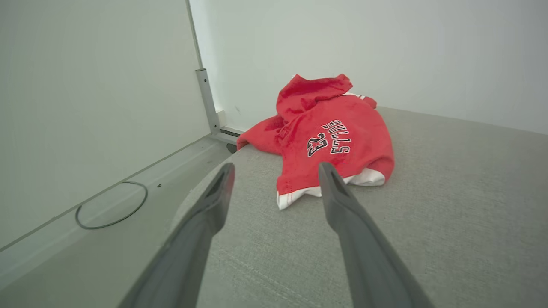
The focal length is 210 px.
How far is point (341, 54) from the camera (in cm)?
68.1
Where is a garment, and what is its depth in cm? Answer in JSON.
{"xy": [330, 137], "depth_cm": 27.4}
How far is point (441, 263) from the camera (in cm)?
18.6
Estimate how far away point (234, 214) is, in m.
0.25
